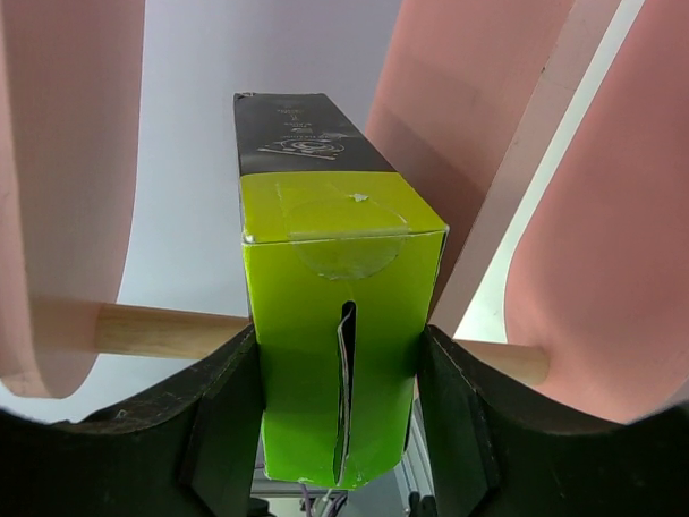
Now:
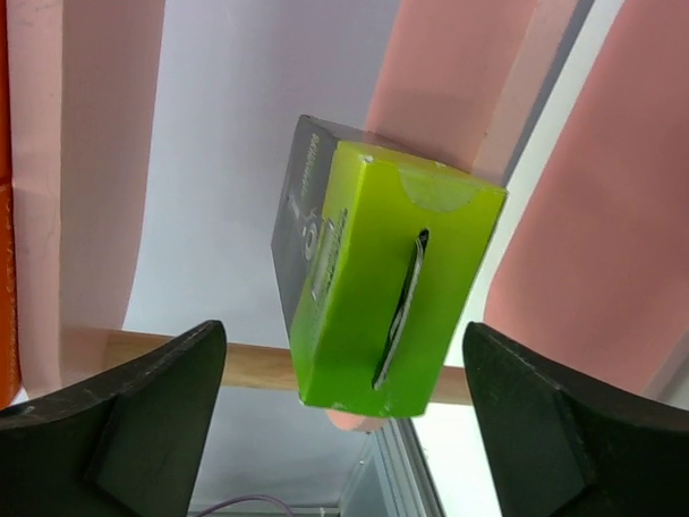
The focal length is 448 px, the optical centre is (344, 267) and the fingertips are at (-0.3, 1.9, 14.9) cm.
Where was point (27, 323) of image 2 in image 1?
out of view
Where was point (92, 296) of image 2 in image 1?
[74, 267]
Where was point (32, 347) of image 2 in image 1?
[0, 333]
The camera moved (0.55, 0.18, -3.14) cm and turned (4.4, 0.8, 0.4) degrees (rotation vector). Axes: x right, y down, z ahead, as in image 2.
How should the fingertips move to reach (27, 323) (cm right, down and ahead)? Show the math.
In image 1: out of view, so can't triangulate
Depth by eye ≈ 18.0 cm
Right of the camera ≈ -12.9 cm
Down from the camera ≈ 2.3 cm
From the fingertips = (right, down, depth) - fingertips = (-12.9, 2.3, 18.0) - (-0.3, 1.9, 14.9) = (-12.6, 0.4, 3.1) cm
Is that point where the fingertips would close? no
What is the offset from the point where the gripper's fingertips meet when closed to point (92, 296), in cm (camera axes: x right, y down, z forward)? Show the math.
In image 1: (74, 267)
Lens distortion: small
With the camera's turn undone = (74, 267) rotated by (-4.4, -0.8, -0.4) degrees = (65, 304)
Disparity in x = 65 - 92 = -27 px
Pixels from centre = 65 - 344 = -279 px
Depth = (focal length * move right - pixels from centre * move ahead) / disparity = (448 * 0.55 - (-279) * (-3.14)) / (-27) = (246.4 - 876.06) / (-27) = -629.66 / (-27) = 23.3 cm
Right of the camera ≈ -13.3 cm
Down from the camera ≈ 1.5 cm
From the fingertips = (right, down, depth) - fingertips = (-13.3, 1.5, 23.3) - (-0.3, 1.9, 14.9) = (-13.0, -0.4, 8.4) cm
Is that point where the fingertips would close? no
